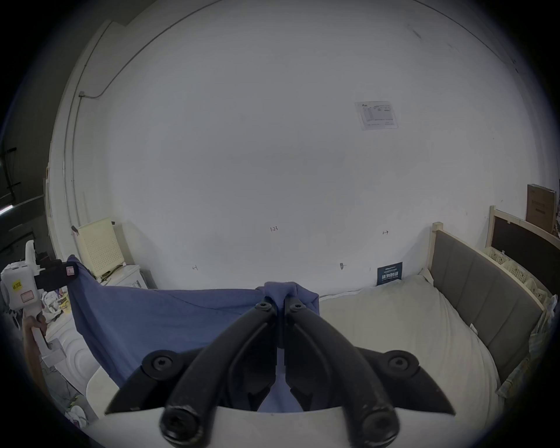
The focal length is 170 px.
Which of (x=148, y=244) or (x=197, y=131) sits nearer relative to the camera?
(x=197, y=131)

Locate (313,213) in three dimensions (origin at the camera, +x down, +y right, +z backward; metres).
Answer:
(-0.053, 0.176, -0.842)

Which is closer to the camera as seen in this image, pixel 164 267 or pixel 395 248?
pixel 395 248

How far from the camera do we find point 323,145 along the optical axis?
0.747 m

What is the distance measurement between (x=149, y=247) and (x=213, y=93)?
1.289 m

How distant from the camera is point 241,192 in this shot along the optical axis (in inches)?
34.46

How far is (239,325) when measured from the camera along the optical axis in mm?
72

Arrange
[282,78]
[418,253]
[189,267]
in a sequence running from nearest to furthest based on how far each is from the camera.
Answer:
[282,78], [418,253], [189,267]

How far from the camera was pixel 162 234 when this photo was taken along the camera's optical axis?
1.063 metres

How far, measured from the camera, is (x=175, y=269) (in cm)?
112.6

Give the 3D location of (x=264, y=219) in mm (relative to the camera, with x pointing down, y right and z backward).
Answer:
(-25, -80, -893)

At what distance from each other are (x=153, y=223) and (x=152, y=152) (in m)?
0.540

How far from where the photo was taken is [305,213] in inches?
33.45

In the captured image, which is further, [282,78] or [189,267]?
[189,267]

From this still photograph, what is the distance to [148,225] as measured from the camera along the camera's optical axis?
3.527ft

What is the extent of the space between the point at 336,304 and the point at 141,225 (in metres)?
1.580

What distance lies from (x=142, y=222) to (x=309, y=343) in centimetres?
154.7

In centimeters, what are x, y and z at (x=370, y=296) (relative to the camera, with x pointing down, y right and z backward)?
(40.9, 51.1, -78.9)

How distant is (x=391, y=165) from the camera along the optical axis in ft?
2.320

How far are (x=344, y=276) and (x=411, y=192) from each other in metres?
0.624

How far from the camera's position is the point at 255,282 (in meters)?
1.006

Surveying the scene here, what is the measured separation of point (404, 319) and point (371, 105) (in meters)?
1.079

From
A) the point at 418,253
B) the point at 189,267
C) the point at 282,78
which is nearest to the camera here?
the point at 282,78
